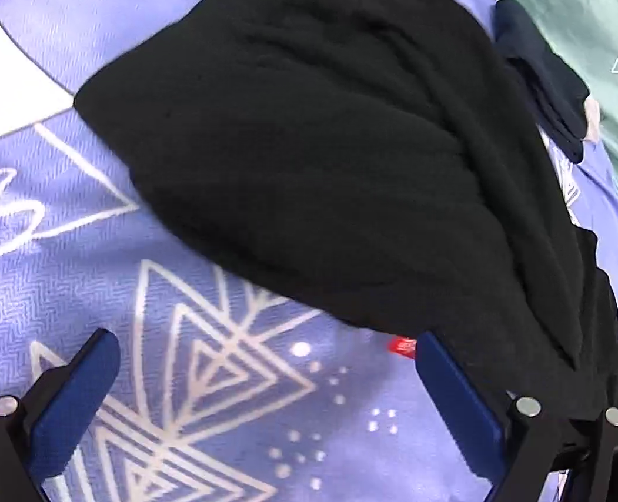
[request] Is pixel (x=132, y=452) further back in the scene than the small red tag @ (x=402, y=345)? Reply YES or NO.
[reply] NO
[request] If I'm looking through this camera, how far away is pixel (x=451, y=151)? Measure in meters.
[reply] 0.237
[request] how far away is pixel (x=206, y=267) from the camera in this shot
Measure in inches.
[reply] 5.6
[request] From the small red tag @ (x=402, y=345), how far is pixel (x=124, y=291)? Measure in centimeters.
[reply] 12.5
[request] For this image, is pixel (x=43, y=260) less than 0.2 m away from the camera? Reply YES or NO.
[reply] YES
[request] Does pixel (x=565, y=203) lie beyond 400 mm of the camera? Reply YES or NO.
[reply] NO
